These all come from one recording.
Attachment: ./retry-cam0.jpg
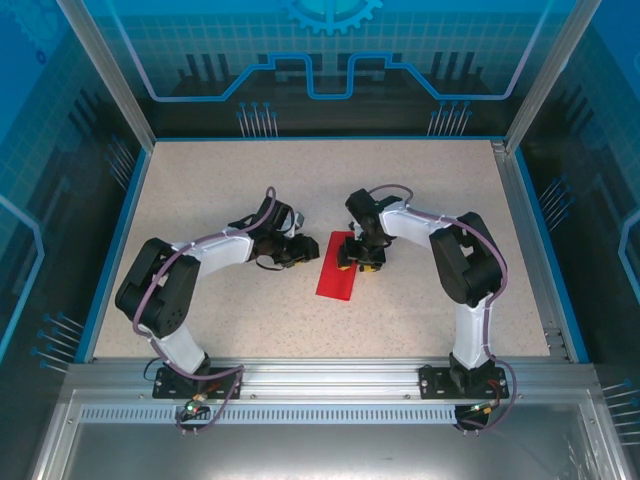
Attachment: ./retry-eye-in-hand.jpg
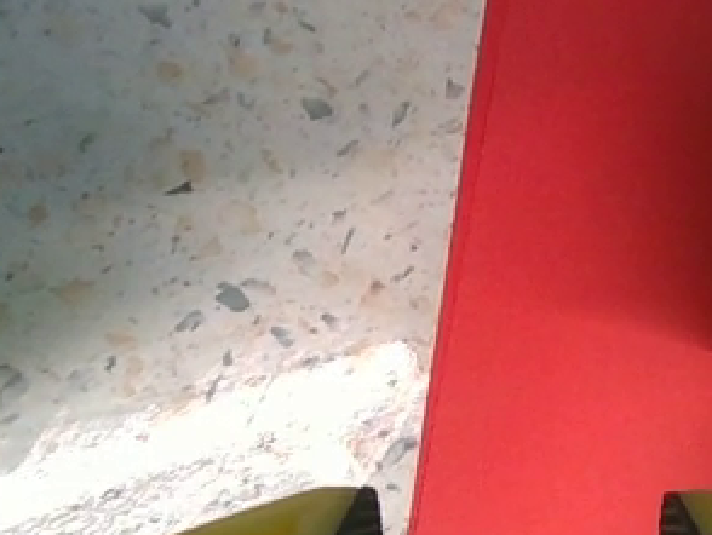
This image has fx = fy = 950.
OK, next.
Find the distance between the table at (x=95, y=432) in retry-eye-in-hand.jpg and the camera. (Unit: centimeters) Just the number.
12.1
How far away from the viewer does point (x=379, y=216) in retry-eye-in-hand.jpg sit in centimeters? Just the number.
13.3
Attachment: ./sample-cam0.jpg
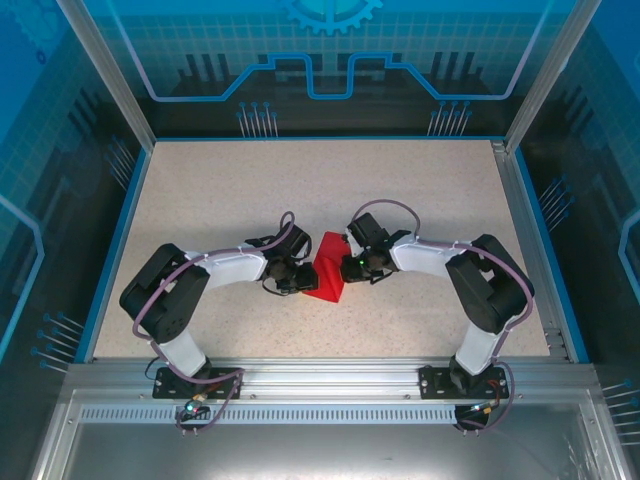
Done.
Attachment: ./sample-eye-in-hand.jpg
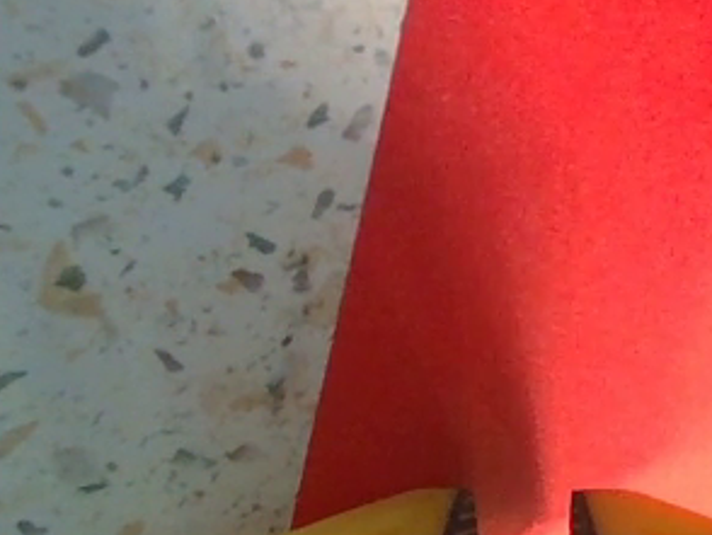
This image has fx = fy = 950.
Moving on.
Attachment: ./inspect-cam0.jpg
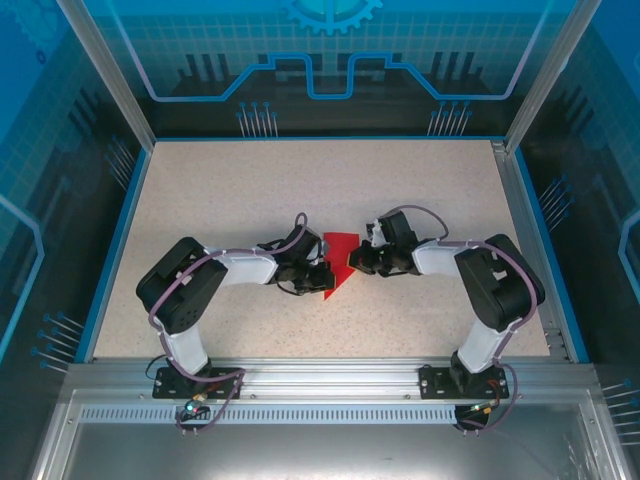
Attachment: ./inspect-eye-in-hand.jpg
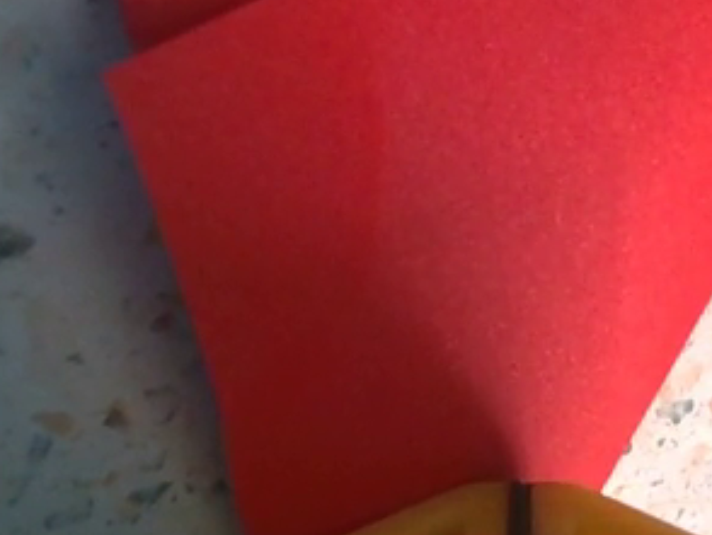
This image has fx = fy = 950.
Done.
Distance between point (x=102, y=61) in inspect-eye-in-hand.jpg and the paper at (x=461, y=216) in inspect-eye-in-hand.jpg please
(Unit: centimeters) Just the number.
3.3
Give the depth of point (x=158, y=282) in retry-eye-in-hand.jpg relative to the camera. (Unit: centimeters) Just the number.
12.0
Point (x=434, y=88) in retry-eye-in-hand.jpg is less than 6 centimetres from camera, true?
no
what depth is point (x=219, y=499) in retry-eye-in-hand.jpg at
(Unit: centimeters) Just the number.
13.3
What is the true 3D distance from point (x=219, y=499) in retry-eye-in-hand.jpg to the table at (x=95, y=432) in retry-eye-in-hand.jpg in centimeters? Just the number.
2.1
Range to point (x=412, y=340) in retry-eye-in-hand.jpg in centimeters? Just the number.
14.1
